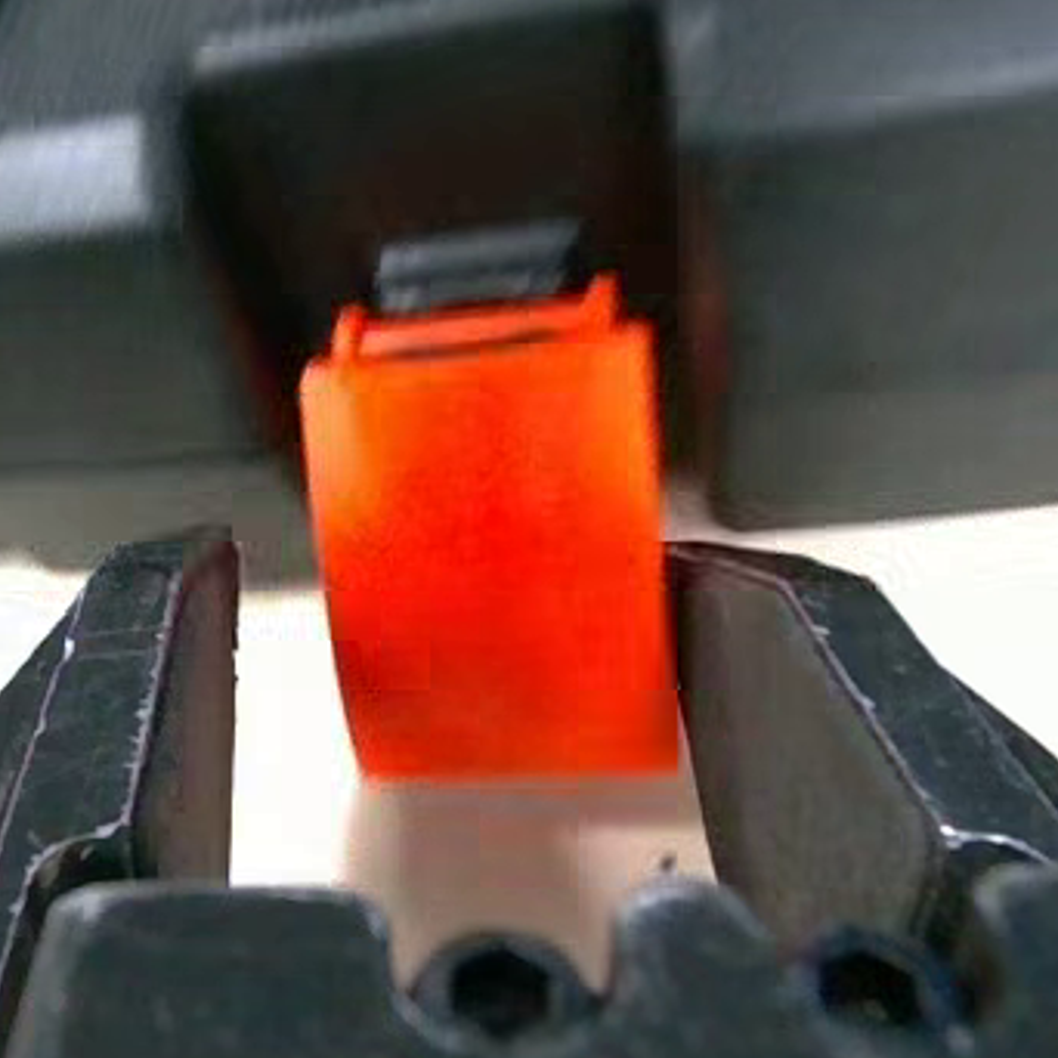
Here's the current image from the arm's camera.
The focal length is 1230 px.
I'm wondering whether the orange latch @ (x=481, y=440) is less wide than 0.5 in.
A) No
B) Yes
A
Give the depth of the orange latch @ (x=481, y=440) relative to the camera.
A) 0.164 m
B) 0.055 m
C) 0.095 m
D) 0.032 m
C
